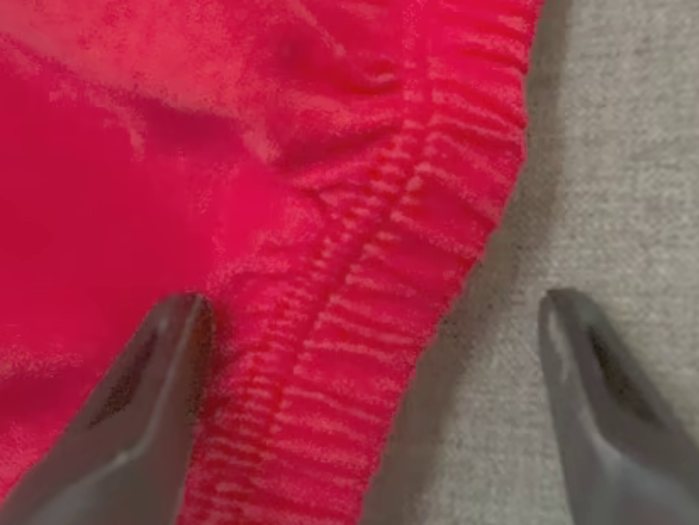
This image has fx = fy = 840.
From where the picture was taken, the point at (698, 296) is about 9.2 centimeters away.
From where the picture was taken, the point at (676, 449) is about 7.7 centimeters away.
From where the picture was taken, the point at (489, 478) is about 10.1 centimeters away.
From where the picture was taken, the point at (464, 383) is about 10.6 centimeters away.
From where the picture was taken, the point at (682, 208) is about 9.6 centimeters away.
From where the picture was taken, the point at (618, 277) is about 9.7 centimeters away.
